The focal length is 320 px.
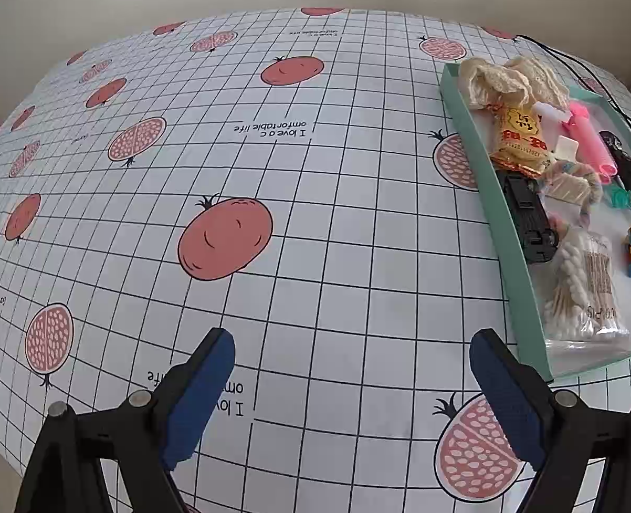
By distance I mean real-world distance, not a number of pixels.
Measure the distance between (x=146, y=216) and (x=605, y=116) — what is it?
51.2 centimetres

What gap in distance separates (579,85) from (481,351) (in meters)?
0.480

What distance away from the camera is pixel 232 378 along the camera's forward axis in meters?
0.176

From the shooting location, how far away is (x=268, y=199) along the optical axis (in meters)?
0.233

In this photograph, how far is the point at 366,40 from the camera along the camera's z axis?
347 mm

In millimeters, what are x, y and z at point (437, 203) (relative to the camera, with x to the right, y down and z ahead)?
(88, -38, 220)

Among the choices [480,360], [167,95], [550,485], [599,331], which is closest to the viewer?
[550,485]

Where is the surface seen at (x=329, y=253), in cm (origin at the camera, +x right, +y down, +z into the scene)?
(0.9, -0.2, 20.9)

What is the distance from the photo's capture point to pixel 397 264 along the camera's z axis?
0.201 metres

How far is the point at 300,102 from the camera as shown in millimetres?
287

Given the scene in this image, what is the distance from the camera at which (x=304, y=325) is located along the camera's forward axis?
188mm

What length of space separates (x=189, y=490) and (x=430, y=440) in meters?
0.144

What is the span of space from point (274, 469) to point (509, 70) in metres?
0.338

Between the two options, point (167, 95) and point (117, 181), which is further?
point (167, 95)

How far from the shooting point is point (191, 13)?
489 millimetres

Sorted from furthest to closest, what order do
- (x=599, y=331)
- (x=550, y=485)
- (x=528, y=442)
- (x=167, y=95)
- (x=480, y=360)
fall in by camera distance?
(x=167, y=95)
(x=599, y=331)
(x=480, y=360)
(x=528, y=442)
(x=550, y=485)

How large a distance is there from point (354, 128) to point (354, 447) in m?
0.242

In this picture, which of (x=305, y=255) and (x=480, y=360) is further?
(x=305, y=255)

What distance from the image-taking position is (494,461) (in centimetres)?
13.7

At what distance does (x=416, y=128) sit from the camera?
25.9 centimetres

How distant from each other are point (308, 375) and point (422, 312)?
0.252ft

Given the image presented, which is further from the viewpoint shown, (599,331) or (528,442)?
(599,331)

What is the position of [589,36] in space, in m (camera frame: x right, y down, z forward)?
(0.508, -0.422, 0.331)
